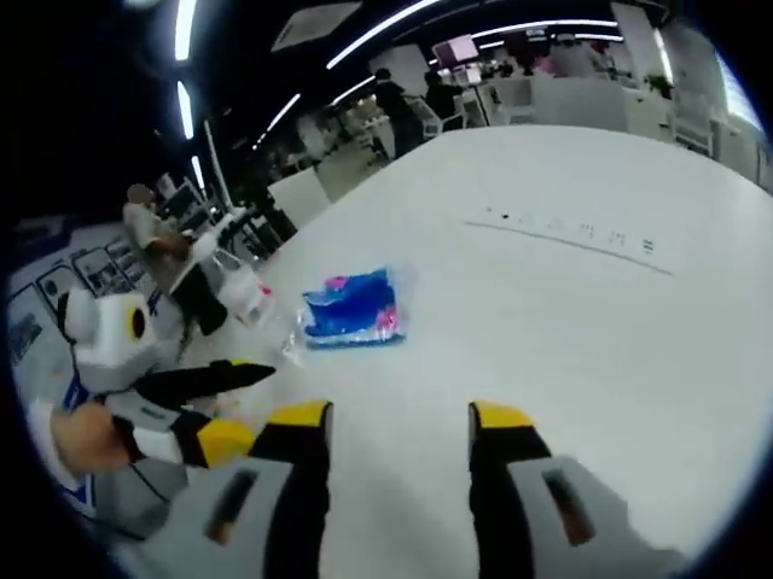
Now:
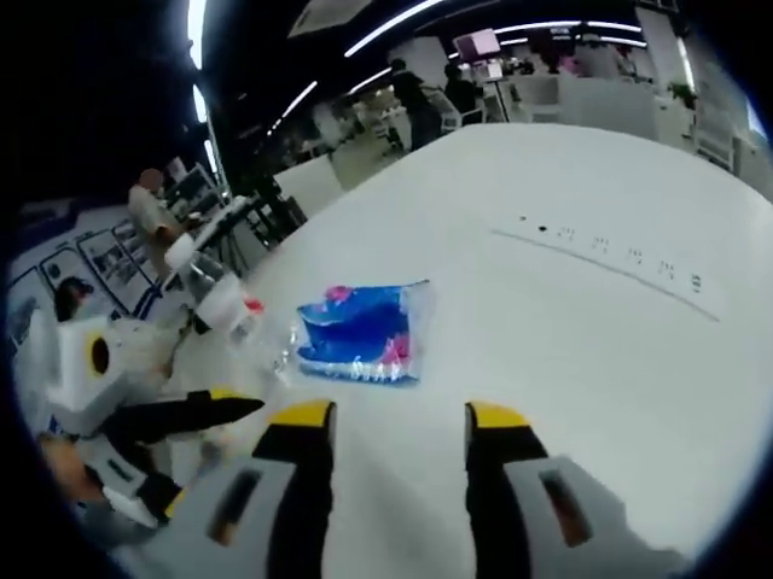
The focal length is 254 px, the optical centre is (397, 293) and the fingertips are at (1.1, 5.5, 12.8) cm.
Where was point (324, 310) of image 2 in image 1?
[325, 295]
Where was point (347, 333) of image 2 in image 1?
[345, 310]
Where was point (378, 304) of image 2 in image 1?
[370, 281]
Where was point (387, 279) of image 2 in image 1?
[376, 265]
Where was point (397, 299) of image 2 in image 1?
[384, 275]
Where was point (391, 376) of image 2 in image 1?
[383, 338]
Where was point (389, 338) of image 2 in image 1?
[380, 309]
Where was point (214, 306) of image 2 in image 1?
[232, 292]
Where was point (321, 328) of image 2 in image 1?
[324, 308]
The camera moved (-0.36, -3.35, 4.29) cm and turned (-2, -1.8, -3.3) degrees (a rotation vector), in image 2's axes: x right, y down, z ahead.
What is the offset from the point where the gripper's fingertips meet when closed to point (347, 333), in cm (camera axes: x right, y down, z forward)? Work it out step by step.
In image 1: (345, 310)
Lens distortion: small
Corrected for the turn = (345, 310) rotated by (2, 1.8, 3.3) degrees = (353, 298)
Shift in y = 298 - 333 = -35 px
Pixels from centre = 298 - 293 = 5 px
Depth = (focal length · move down - pixels from centre · move ahead) / shift = (254 · (-3.35) - 5 · 4.29) / (-35) = (-850.9 - 21.45) / (-35) = -872.35 / (-35) = 24.9 cm
Right of the camera = (x - centre x) · depth / focal length = (347 - 397) · 24.9 / 254 = -4.9 cm
Down from the camera = (y - centre y) · depth / focal length = (333 - 293) · 24.9 / 254 = 3.9 cm
From the fingertips = (right, down, depth) - fingertips = (-4.9, 3.9, 24.9) - (1.1, 5.5, 12.8) = (-6.0, -1.6, 12.1) cm
Between the fingers? no
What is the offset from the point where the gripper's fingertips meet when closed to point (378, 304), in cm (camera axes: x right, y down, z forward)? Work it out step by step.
In image 1: (370, 281)
Lens distortion: small
Corrected for the turn = (370, 281) rotated by (2, 1.8, 3.3) degrees = (379, 271)
Shift in y = 271 - 304 = -33 px
Pixels from centre = 271 - 293 = -22 px
Depth = (focal length · move down - pixels from centre · move ahead) / shift = (254 · (-3.35) - (-22) · 4.29) / (-33) = (-850.9 - (-94.38)) / (-33) = -756.52 / (-33) = 22.9 cm
Right of the camera = (x - centre x) · depth / focal length = (378 - 397) · 22.9 / 254 = -1.7 cm
Down from the camera = (y - centre y) · depth / focal length = (304 - 293) · 22.9 / 254 = 1.0 cm
From the fingertips = (right, down, depth) - fingertips = (-1.7, 1.0, 22.9) - (1.1, 5.5, 12.8) = (-2.8, -4.5, 10.1) cm
Between the fingers? no
